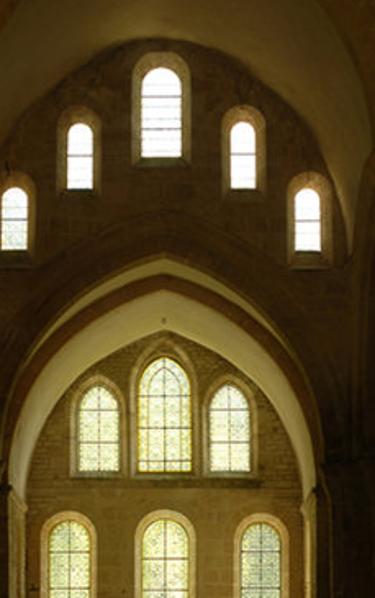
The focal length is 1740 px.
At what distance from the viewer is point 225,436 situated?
122 feet

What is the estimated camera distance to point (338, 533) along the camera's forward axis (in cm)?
2741

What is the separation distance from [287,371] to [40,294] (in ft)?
16.6

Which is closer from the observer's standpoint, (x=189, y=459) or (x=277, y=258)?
(x=277, y=258)

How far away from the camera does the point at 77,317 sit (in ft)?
105

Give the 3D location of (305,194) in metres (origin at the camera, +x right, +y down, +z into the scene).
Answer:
(2.00, -1.77, 29.66)

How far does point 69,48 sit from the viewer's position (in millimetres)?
28582

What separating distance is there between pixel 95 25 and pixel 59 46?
2.67 feet

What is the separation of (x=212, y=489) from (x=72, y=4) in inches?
515

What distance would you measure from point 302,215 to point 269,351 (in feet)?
10.4

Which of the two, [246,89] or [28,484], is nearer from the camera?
[246,89]

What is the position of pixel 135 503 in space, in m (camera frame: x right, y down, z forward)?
(-1.10, 4.31, 36.58)

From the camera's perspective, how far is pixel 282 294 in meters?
28.8

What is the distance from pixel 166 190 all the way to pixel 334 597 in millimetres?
7317

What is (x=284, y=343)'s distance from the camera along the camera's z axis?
2915 cm

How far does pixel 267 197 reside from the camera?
29.4m

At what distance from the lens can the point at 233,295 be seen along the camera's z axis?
31.3m

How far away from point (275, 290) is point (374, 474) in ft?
12.1

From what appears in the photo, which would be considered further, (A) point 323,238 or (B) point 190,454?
(B) point 190,454

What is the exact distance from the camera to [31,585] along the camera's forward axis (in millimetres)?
36092

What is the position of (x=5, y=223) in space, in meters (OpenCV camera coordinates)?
(-3.05, -1.26, 29.31)
